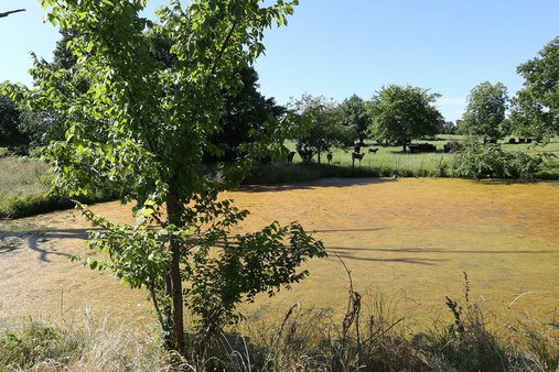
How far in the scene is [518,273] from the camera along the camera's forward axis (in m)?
6.04

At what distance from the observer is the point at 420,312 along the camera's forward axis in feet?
15.1

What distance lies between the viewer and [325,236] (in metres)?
8.51

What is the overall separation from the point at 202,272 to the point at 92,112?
1.48m

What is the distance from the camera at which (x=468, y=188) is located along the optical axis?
16197mm

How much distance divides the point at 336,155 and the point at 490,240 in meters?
22.7

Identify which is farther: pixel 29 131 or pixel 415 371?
pixel 29 131

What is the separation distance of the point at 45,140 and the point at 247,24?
1670 millimetres

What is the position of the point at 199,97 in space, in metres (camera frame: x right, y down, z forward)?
(-0.58, -0.64, 2.68)

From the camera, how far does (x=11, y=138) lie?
27803mm

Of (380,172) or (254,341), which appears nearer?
(254,341)

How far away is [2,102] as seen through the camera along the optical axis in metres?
26.8

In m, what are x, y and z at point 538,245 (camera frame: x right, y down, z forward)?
(5.19, 1.19, 7.57)

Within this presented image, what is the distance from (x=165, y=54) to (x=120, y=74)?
49.7 ft

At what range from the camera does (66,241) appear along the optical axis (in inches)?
316

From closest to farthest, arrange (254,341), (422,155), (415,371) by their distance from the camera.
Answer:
(415,371), (254,341), (422,155)

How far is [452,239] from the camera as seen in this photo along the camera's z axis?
8.13 metres

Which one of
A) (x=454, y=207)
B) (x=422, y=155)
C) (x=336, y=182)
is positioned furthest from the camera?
(x=422, y=155)

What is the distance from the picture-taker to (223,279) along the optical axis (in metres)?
2.92

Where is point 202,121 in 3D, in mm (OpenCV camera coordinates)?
(-551, -465, 2669)

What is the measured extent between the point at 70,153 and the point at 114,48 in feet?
2.56

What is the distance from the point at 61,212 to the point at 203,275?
9.56m

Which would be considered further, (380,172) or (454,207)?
(380,172)
